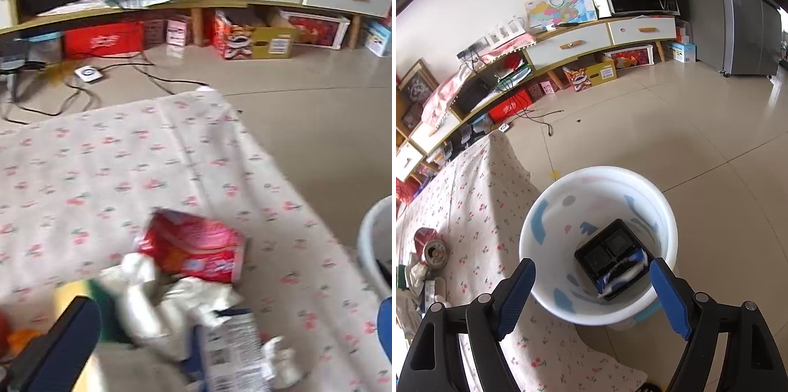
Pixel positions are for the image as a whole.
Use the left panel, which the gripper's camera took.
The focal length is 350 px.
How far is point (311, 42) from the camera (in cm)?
136.4
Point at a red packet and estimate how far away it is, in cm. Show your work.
Pixel: (192, 245)
Edge pixels: (143, 236), (242, 257)
Size in pixels = sqrt((242 - 143)^2 + (257 - 236)^2) = 101 px
True size ≈ 7.6 cm
Distance from the camera = focal length * true size / size in pixels = 350 * 7.6 / 101 = 26.3 cm
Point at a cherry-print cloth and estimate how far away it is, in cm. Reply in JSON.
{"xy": [53, 188], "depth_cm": 31.9}
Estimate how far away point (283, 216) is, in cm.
35.2
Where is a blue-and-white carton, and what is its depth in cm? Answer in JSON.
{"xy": [238, 372], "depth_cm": 22.1}
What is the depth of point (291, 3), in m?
1.145
